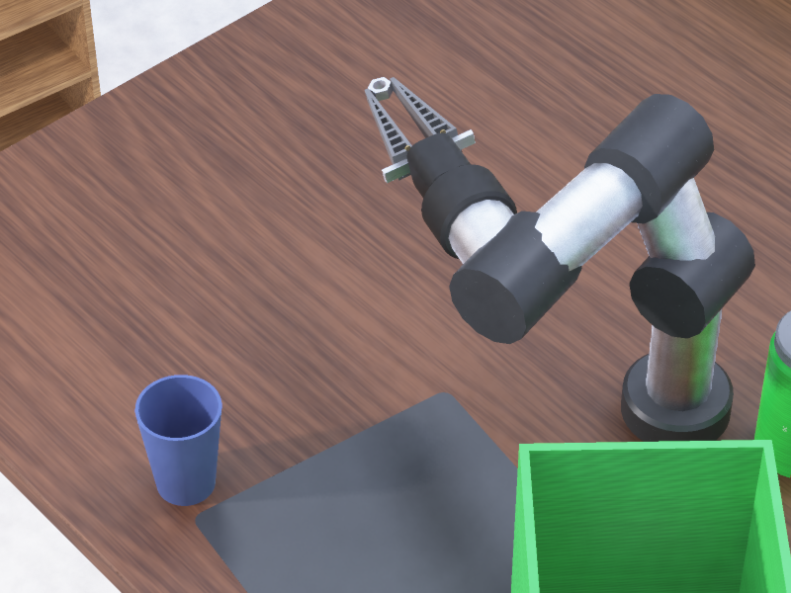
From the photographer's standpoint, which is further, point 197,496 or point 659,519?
point 197,496

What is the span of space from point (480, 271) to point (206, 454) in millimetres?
316

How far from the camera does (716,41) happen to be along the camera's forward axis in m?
2.611

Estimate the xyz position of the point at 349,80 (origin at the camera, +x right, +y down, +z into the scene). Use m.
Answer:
(-0.048, -0.225, 2.569)

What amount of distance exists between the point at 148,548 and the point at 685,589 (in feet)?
1.532

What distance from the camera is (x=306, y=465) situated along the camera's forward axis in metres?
2.215

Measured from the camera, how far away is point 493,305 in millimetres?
2005

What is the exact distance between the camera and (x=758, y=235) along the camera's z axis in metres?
2.413

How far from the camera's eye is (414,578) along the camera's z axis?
2.128 m

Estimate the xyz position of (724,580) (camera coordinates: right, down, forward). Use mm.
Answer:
(276, 239, 2071)

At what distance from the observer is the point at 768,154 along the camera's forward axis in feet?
8.174

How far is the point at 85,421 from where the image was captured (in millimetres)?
2250

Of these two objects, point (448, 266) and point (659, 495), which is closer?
point (659, 495)

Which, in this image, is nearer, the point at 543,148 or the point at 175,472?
the point at 175,472

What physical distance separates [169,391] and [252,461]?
0.112 metres

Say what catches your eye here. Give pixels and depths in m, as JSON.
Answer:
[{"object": "cup", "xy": [181, 436], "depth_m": 2.195}]

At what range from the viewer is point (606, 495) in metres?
1.984

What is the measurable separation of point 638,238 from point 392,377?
0.301 m
